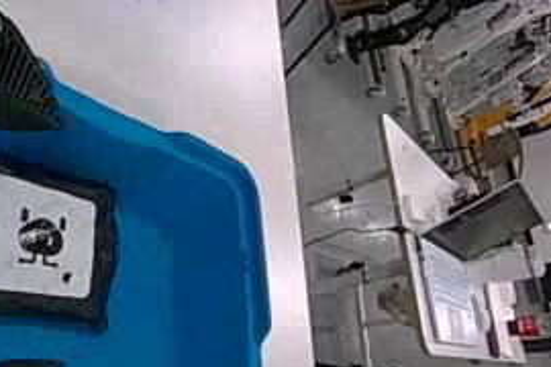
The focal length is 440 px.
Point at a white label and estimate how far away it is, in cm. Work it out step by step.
Location: (31, 245)
Edge pixels: (27, 293), (39, 187)
Span in pixels = sqrt((39 - 27)^2 + (293 - 187)^2) = 107 px
True span ≈ 5.6 cm
Distance from the camera = focal length * true span / span in pixels = 440 * 5.6 / 107 = 23.0 cm
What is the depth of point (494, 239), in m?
1.160
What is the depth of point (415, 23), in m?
2.939
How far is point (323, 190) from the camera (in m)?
2.429
